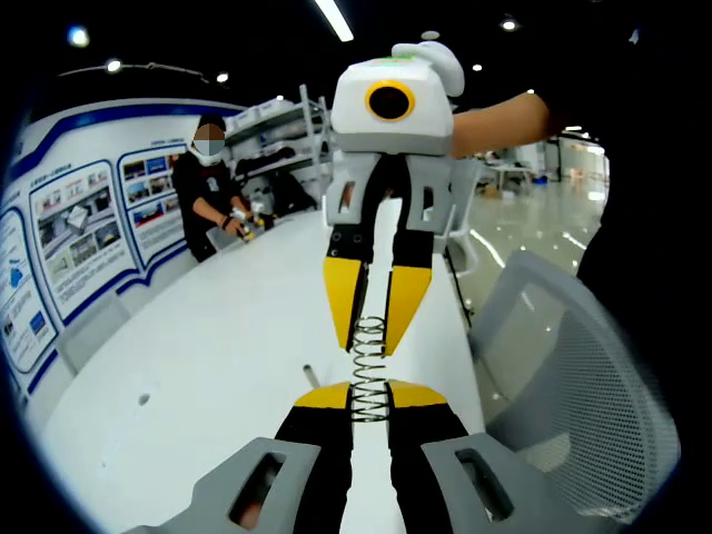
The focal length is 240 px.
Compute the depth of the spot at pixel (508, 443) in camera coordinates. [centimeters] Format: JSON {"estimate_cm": 19.0}
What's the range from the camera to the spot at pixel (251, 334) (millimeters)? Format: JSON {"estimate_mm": 456}
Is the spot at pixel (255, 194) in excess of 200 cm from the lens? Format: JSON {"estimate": true}
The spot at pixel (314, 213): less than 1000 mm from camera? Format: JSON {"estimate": false}
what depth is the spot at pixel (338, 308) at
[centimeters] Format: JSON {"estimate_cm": 12.0}
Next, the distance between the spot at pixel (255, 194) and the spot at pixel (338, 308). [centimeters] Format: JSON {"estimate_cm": 279.0}
